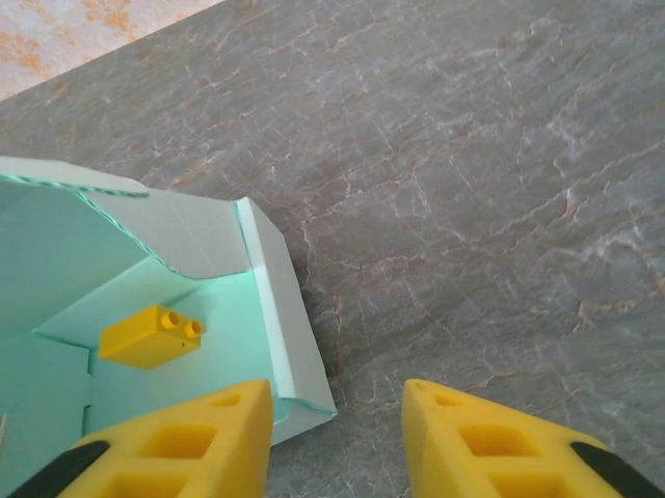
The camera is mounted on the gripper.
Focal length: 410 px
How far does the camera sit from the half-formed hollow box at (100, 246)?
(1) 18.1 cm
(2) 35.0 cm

(1)

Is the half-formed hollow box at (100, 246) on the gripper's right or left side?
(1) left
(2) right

(1)

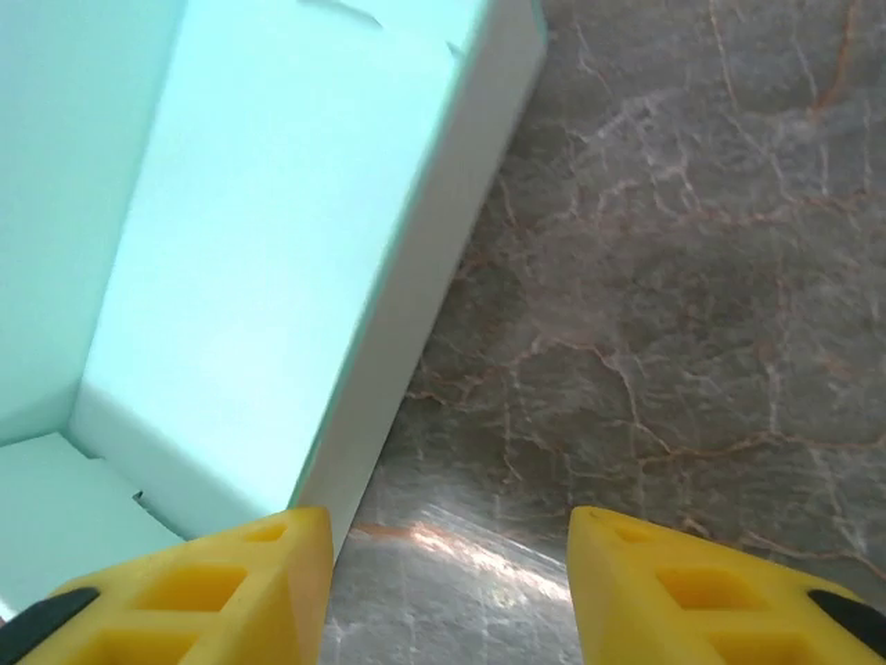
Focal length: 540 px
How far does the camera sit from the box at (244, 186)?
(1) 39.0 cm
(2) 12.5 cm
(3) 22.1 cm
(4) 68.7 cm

(2)

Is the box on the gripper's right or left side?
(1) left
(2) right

(1)

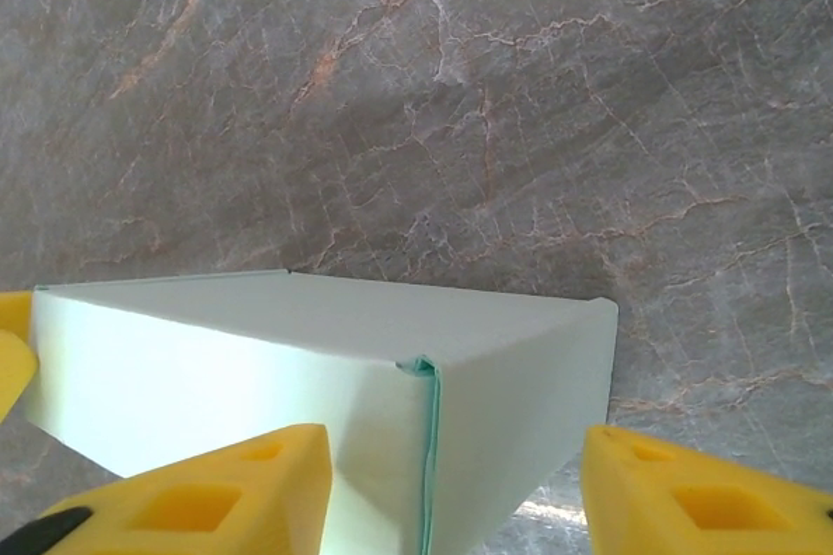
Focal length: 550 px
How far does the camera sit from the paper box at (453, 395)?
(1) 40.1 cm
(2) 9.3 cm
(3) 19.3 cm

(2)

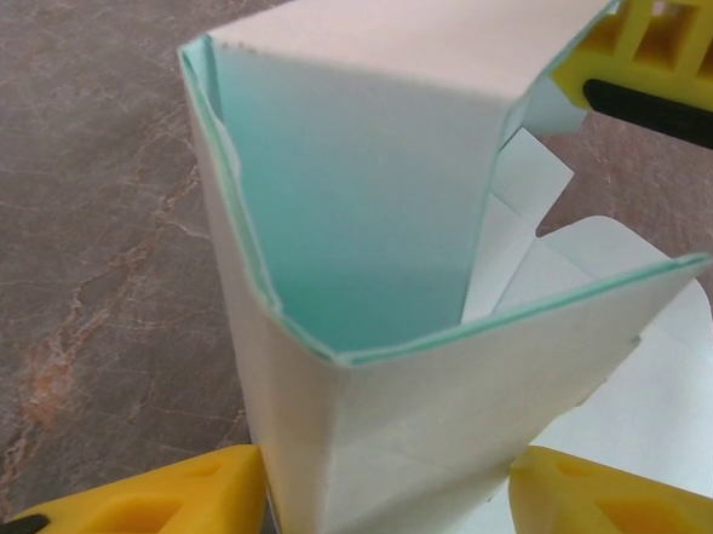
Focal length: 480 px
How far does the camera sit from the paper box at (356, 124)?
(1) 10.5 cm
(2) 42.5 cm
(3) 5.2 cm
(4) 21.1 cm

(3)

